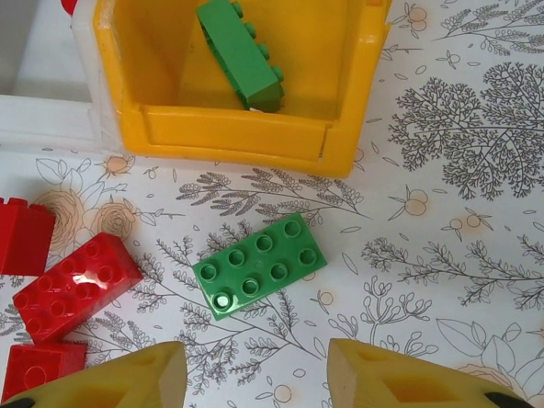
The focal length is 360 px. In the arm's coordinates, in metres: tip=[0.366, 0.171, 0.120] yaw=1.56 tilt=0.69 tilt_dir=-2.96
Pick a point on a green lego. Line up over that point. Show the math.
Green lego: at (259, 265)
Where the gripper would land: (283, 330)
Gap right in the picture ≈ -0.010 m
Gap up in the picture ≈ 0.033 m
Picture right, in the arm's axes = (cos(yaw), sin(yaw)) = (cos(1.56), sin(1.56)) = (0.011, 1.000)
Picture up, in the arm's axes = (-sin(yaw), cos(yaw)) = (-1.000, 0.011)
Move = gap right × picture right + gap up × picture up = -0.010 × (0.011, 1.000) + 0.033 × (-1.000, 0.011) = (-0.033, -0.010) m
Target = tip + move = (0.366, 0.171) + (-0.033, -0.010) = (0.333, 0.161) m
Distance to move = √((-0.033)² + (-0.010)²) = 0.034 m
Lined up before the move (within 0.02 m)? 0.034 ≥ 0.02, so no
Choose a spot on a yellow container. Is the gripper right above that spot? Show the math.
Yellow container: at (232, 133)
Where the gripper would land: (283, 330)
Gap right in the picture ≈ -0.019 m
Gap up in the picture ≈ 0.096 m
Picture right, in the arm's axes = (cos(yaw), sin(yaw)) = (cos(1.56), sin(1.56)) = (0.011, 1.000)
Picture up, in the arm's axes = (-sin(yaw), cos(yaw)) = (-1.000, 0.011)
Move = gap right × picture right + gap up × picture up = -0.019 × (0.011, 1.000) + 0.096 × (-1.000, 0.011) = (-0.096, -0.018) m
Target = tip + move = (0.366, 0.171) + (-0.096, -0.018) = (0.270, 0.153) m
Distance to move = √((-0.096)² + (-0.018)²) = 0.098 m
Lined up (within 0.02 m)? 0.098 ≥ 0.02, so no
